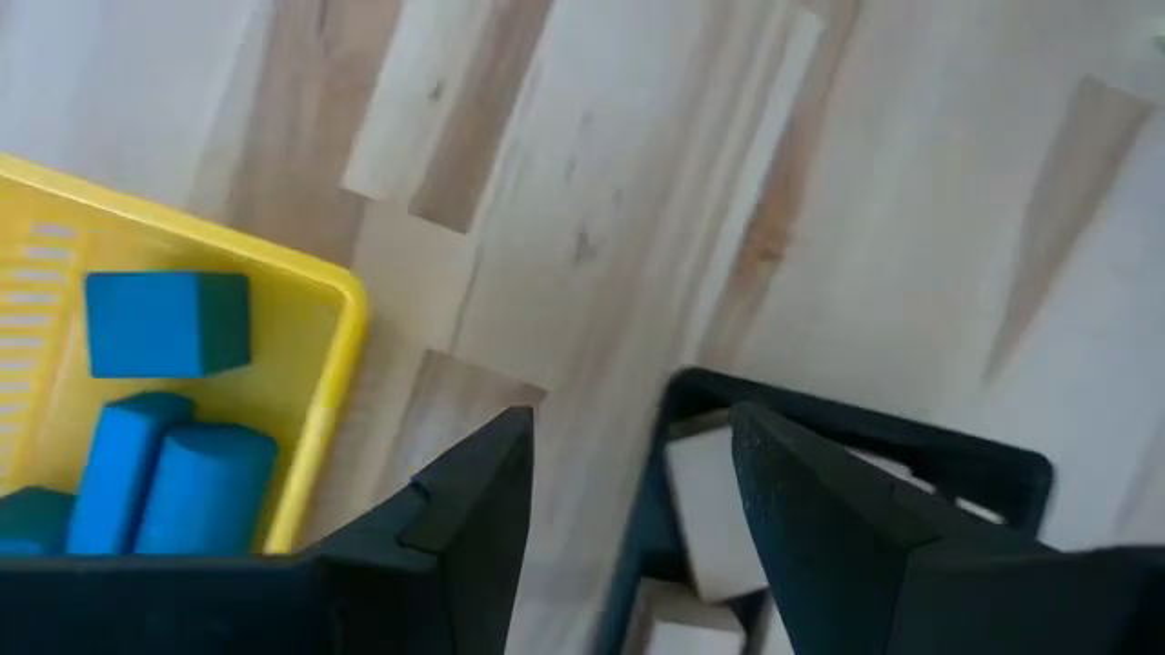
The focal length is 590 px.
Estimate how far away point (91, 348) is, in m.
0.161
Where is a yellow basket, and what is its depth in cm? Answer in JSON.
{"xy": [79, 228], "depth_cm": 18.2}
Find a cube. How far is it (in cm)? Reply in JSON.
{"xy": [168, 317], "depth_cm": 16.1}
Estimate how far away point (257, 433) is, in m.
0.190
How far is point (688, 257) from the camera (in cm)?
20.3
